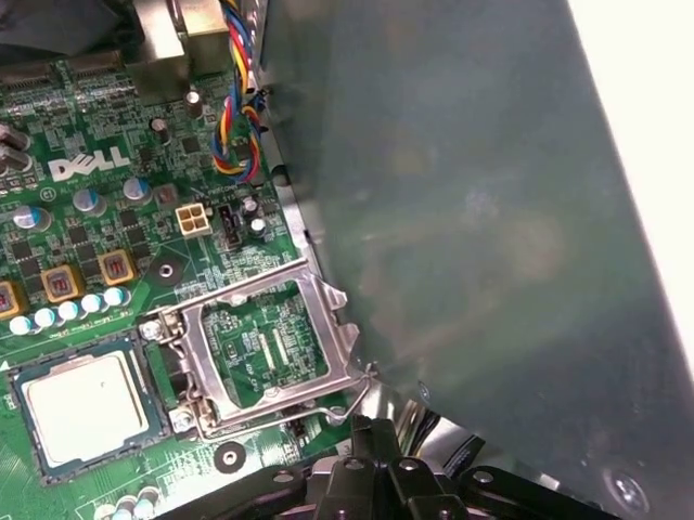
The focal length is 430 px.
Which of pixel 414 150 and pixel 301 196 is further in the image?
pixel 301 196

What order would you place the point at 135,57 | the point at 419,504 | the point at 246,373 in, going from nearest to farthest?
the point at 419,504, the point at 135,57, the point at 246,373

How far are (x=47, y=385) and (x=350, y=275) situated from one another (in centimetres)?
11.0

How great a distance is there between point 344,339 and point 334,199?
49mm

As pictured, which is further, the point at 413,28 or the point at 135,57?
the point at 135,57

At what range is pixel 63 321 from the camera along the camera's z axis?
150 millimetres

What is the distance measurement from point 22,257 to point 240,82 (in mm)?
108

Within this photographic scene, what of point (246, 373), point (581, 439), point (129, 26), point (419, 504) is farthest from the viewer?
point (246, 373)

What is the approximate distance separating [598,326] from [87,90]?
18.3 cm

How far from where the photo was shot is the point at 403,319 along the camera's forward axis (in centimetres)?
11.1

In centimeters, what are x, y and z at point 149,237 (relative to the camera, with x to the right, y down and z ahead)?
(-7.5, -1.0, 16.2)

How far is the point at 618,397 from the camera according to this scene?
0.052 m

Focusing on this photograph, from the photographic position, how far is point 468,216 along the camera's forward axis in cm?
6.9

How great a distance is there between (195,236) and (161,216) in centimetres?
1.5

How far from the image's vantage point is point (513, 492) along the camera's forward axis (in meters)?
0.090

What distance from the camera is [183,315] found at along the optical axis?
0.157 meters

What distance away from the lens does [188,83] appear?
161 millimetres

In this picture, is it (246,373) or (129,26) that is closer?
(129,26)

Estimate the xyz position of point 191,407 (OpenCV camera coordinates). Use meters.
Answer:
(-0.058, 0.053, 0.157)

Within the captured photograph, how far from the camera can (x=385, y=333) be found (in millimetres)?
129

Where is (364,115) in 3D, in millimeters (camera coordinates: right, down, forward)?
(4, -33, 95)

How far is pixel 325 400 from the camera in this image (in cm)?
17.3
